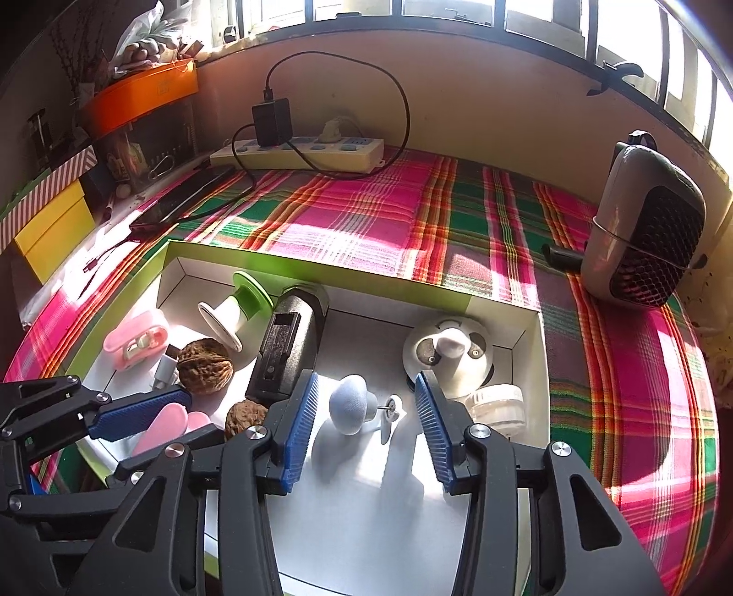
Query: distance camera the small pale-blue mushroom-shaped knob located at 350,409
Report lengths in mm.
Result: 106
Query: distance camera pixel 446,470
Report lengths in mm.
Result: 68
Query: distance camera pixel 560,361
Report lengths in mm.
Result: 142
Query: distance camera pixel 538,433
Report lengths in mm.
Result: 89
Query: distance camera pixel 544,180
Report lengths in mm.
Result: 332
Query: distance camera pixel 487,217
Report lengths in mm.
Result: 248
